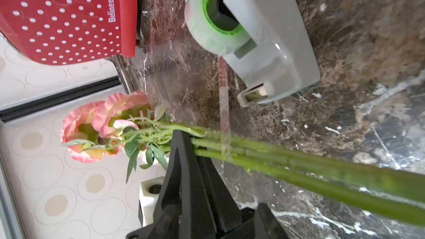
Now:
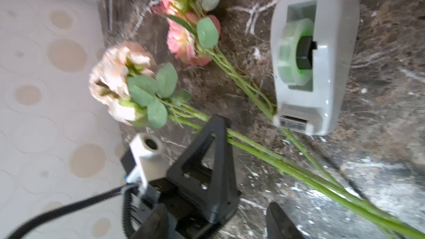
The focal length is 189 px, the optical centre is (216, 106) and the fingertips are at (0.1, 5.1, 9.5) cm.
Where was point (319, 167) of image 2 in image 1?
[333, 132]
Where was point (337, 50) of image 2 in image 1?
out of view
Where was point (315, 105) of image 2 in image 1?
[272, 58]
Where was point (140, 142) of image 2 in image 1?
[141, 192]
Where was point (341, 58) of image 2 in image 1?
out of view
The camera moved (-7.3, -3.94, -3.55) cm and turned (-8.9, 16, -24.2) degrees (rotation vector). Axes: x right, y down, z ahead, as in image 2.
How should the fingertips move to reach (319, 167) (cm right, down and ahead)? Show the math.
Match in image 1: (333, 132)
Lens distortion: small
Corrected for the turn = (333, 132) rotated by (8.9, -16, 24.2) degrees = (257, 131)
Parallax in x = 257 - 319 = -62 px
Pixels from centre = 257 - 216 = 41 px
Depth = (focal length * move right - pixels from centre * move ahead) / parallax = (189 * (-7.3) - 41 * (-3.55)) / (-62) = (-1379.7 - (-145.55)) / (-62) = -1234.15 / (-62) = 19.9 cm
Right of the camera: about 10.9 cm
Down from the camera: about 6.0 cm
Offset = (right, down, depth) - fingertips = (10.9, 6.0, 19.9) - (0.1, 5.1, 9.5) = (10.8, 0.9, 10.4) cm
Would the fingertips close on that exact spot? no
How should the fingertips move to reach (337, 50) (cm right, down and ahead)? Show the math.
Match in image 1: out of view, so can't triangulate
Depth: about 14.1 cm
Right of the camera: about 9.0 cm
Down from the camera: about -3.9 cm
Offset = (right, down, depth) - fingertips = (9.0, -3.9, 14.1) - (0.1, 5.1, 9.5) = (8.9, -9.0, 4.6) cm
Would the fingertips close on that exact spot? no
